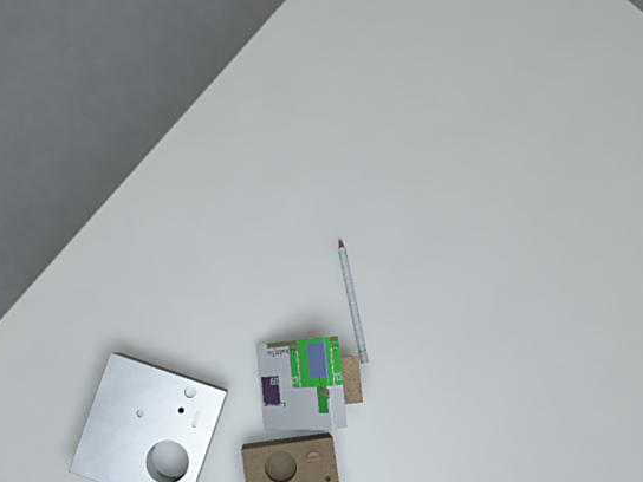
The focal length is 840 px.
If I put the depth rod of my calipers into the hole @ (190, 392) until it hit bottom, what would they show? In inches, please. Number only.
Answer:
0.5
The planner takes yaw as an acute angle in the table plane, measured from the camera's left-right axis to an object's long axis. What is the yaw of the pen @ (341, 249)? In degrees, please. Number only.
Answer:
79
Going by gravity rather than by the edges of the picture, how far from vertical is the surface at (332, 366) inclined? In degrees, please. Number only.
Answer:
51
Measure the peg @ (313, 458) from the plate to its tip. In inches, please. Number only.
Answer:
0.3
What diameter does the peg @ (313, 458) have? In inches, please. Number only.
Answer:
0.5
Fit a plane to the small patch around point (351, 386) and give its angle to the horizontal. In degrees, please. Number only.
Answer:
0
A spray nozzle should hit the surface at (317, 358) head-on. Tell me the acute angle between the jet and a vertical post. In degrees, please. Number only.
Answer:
49
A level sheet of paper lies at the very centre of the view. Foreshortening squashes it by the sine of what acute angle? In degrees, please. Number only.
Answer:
82
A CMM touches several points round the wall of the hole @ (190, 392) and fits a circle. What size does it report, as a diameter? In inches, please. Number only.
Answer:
0.5
